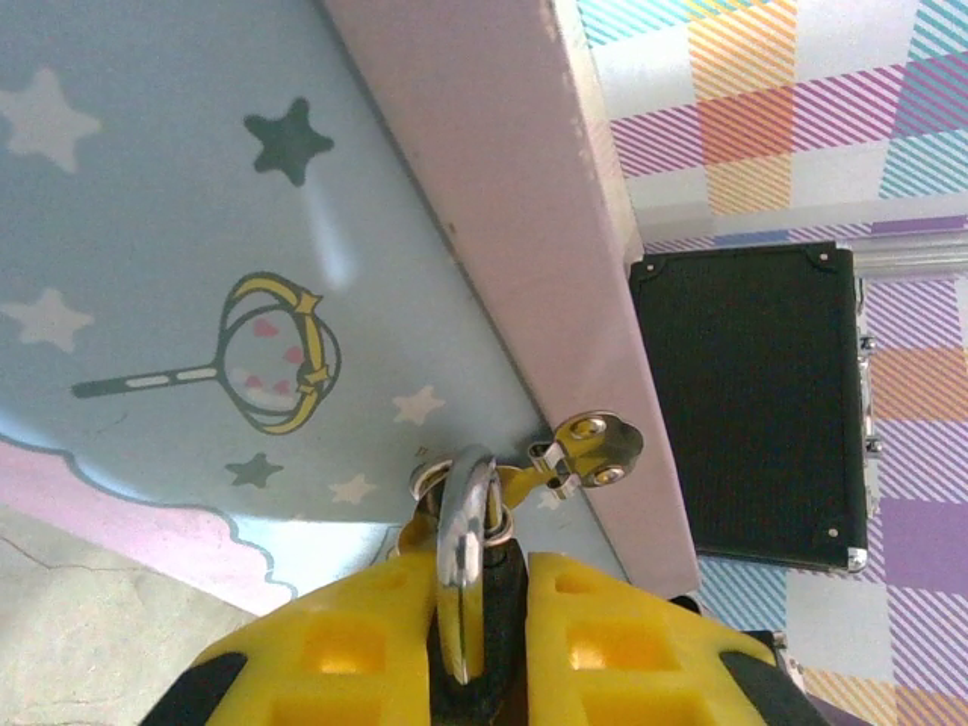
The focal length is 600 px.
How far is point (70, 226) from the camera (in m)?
0.07
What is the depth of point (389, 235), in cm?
7.2
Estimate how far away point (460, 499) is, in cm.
7.9
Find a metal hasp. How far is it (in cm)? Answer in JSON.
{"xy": [475, 515], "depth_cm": 7.8}
